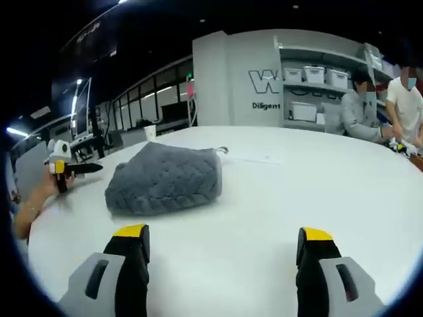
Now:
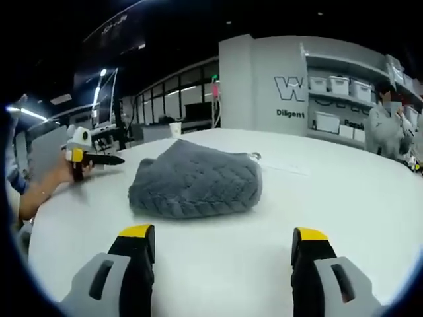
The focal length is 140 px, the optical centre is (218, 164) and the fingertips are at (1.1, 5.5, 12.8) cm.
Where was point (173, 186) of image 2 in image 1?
[142, 185]
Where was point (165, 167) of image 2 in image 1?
[135, 169]
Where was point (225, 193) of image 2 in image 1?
[187, 187]
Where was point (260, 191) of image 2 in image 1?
[220, 182]
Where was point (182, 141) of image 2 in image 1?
[151, 143]
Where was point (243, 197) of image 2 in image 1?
[204, 189]
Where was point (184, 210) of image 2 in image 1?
[152, 206]
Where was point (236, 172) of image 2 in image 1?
[196, 166]
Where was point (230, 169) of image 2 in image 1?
[192, 164]
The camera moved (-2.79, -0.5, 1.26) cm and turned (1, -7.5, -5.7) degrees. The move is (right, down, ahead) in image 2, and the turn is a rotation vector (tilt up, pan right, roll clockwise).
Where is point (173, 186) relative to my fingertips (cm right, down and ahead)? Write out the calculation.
Same point in image 1: (142, 185)
Lens distortion: too large to triangulate
Depth by eye ≈ 17.0 cm
Right of the camera ≈ -5.8 cm
Down from the camera ≈ 2.9 cm
From the fingertips = (right, down, depth) − fingertips = (-5.8, 2.9, 17.0) − (1.1, 5.5, 12.8) = (-6.9, -2.6, 4.2) cm
Is that point where the fingertips would close? no
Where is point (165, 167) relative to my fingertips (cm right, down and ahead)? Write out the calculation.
Same point in image 1: (135, 169)
Lens distortion: too large to triangulate
Depth by eye ≈ 19.9 cm
Right of the camera ≈ -8.0 cm
Down from the camera ≈ 0.5 cm
From the fingertips = (right, down, depth) − fingertips = (-8.0, 0.5, 19.9) − (1.1, 5.5, 12.8) = (-9.1, -5.0, 7.1) cm
Is that point where the fingertips would close? no
